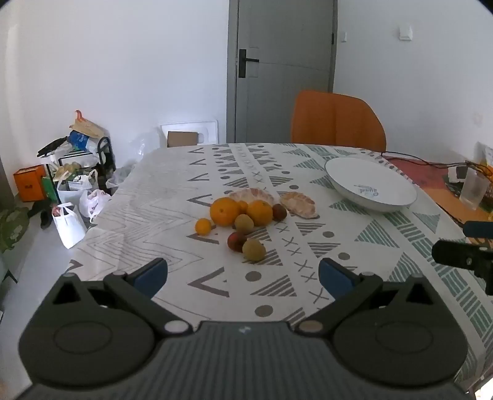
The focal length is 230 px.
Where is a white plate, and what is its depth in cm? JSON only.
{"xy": [368, 184], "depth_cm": 45.3}
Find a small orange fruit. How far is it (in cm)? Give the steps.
Location: (225, 210)
Opposite edges: (215, 223), (232, 199)
Apparent span = √((232 - 215)² + (223 - 199)²) = 29 px
Physical span ≈ 4.2 cm
Depth = focal length × physical span / apparent span = 230 × 4.2 / 29 = 33.3 cm
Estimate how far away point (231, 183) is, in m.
0.43
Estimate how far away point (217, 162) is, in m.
0.53
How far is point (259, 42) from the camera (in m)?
1.43
